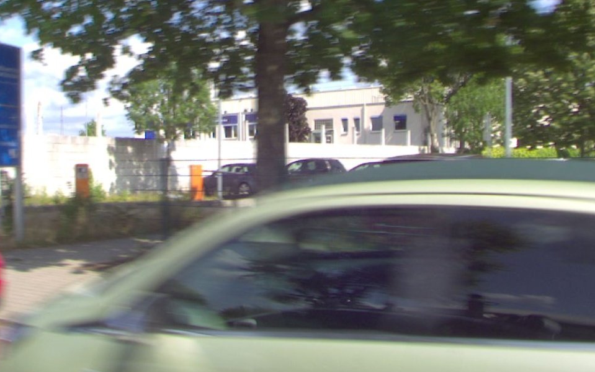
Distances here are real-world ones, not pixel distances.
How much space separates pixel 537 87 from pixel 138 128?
49.0 ft

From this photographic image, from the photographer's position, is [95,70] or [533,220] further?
[95,70]

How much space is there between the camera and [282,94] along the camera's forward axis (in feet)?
28.1

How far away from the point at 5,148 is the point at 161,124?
43.5 feet

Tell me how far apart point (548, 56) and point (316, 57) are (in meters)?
3.54

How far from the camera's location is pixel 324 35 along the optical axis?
905cm

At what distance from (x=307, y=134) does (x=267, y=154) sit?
141 ft

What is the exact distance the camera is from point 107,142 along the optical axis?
23925 millimetres

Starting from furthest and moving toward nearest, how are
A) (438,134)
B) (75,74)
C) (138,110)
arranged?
1. (438,134)
2. (138,110)
3. (75,74)

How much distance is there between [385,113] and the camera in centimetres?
5086

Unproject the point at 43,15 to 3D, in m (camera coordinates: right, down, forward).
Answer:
(-3.24, -2.09, 7.37)

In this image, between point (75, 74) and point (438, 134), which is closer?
point (75, 74)

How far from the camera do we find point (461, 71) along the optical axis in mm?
11059

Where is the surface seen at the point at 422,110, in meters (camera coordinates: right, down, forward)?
(8.96, -5.39, 45.91)

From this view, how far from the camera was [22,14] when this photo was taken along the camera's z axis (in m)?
7.35

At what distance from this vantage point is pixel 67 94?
9.27m

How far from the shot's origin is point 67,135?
2242 cm

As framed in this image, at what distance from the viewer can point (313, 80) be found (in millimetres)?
10821

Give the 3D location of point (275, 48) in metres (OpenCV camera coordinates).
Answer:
(-0.33, -1.85, 8.51)

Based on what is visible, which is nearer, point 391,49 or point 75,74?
point 391,49

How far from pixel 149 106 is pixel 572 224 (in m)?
22.0

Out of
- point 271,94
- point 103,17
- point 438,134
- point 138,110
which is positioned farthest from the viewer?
point 438,134

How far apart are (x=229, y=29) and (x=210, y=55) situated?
6.04ft
